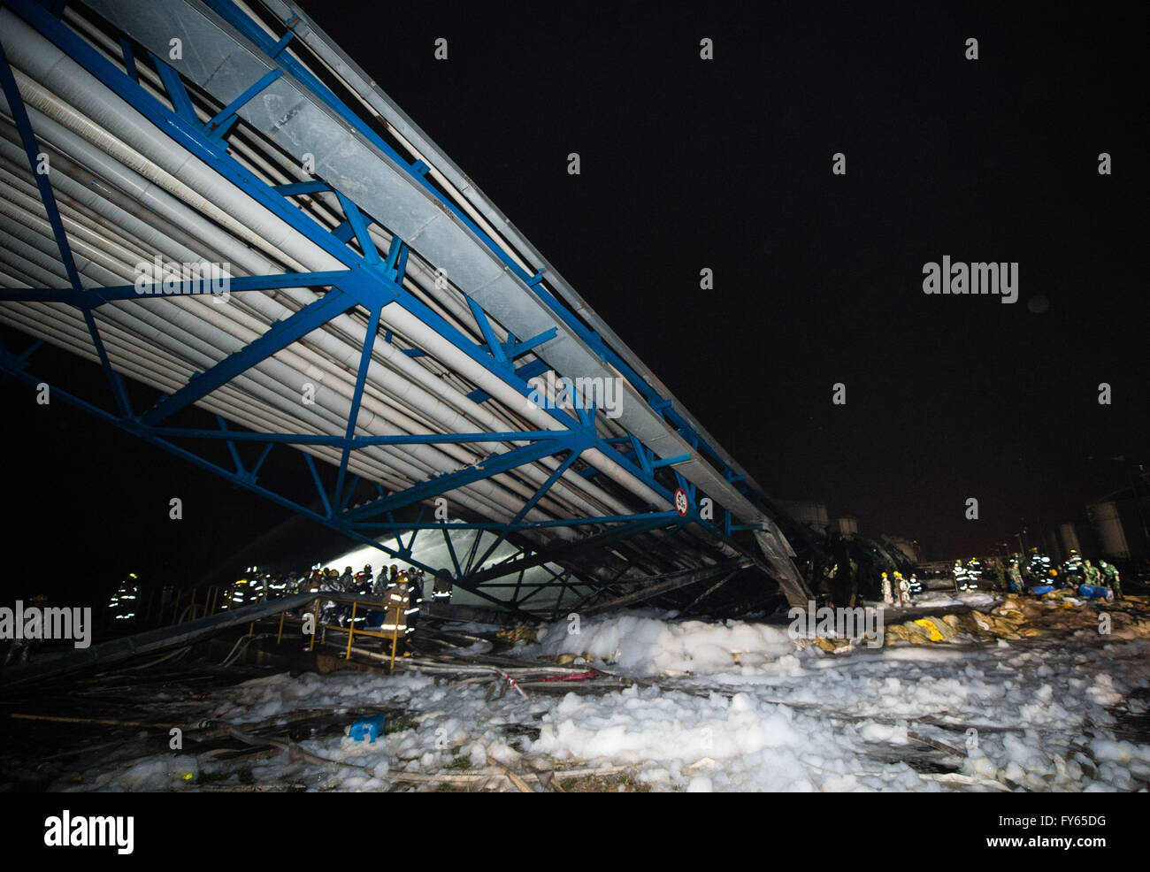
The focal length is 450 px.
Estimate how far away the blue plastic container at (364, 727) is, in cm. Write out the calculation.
Edges: (349, 729), (384, 729)
True span: about 29.8 cm
Span in the image = 384 - 349 = 35 px
Depth = focal length * true span / span in the image = 450 * 29.8 / 35 = 383.1 cm
